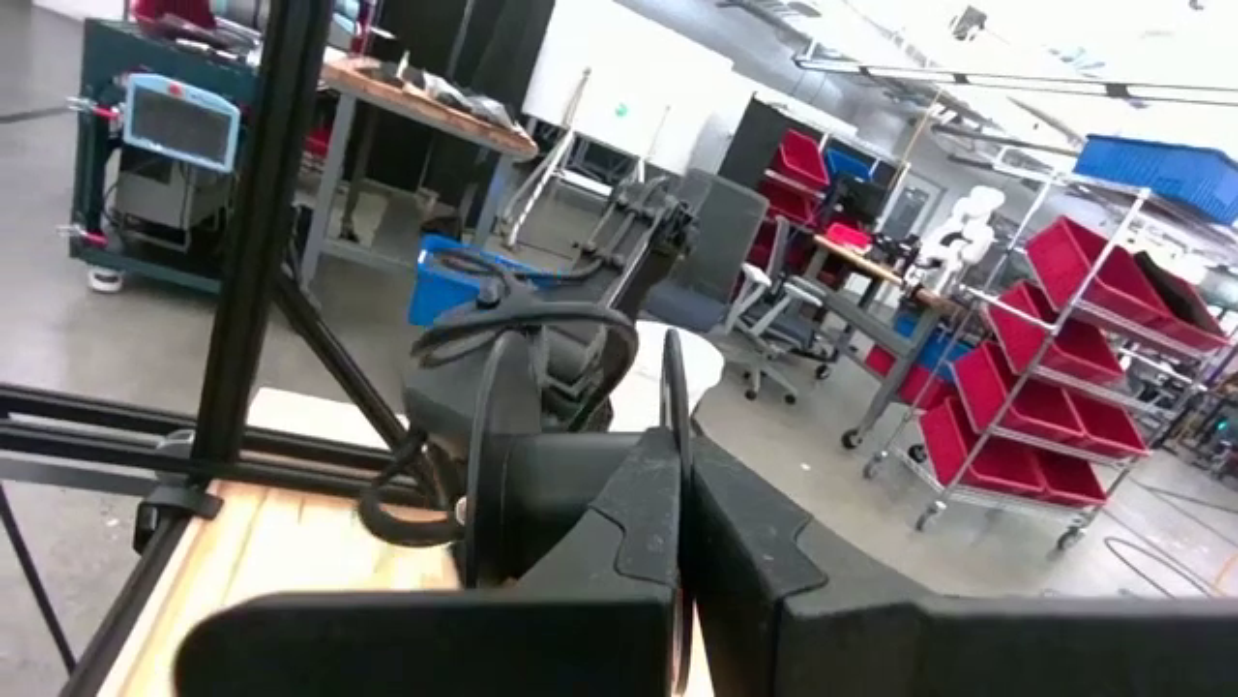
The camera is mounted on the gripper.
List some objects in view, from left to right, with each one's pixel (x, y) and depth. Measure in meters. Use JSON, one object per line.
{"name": "blue framed monitor", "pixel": [167, 117], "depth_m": 1.963}
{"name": "wooden workbench", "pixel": [262, 541], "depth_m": 0.581}
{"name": "whiteboard", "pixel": [650, 90], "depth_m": 4.793}
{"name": "gray office chair", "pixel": [697, 297], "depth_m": 3.158}
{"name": "gray office chair", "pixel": [765, 310], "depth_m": 3.860}
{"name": "red plastic bin", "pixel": [797, 157], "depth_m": 4.915}
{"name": "red plastic bin", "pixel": [797, 208], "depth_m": 4.767}
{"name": "blue plastic bin", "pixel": [838, 163], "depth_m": 5.110}
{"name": "blue plastic bin", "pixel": [904, 324], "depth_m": 3.721}
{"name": "red plastic bin", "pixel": [941, 390], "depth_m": 3.291}
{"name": "white robot", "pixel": [962, 241], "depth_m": 3.268}
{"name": "red plastic bin", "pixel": [983, 378], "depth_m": 3.007}
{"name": "red plastic bin", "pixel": [1002, 465], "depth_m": 3.074}
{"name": "red plastic bin", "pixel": [1062, 254], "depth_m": 2.783}
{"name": "red plastic bin", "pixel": [1070, 481], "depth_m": 3.260}
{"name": "red plastic bin", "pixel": [1080, 351], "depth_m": 2.844}
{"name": "red plastic bin", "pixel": [1109, 430], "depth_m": 3.164}
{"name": "blue plastic bin", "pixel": [1204, 179], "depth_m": 2.446}
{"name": "red plastic bin", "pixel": [1204, 333], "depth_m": 2.895}

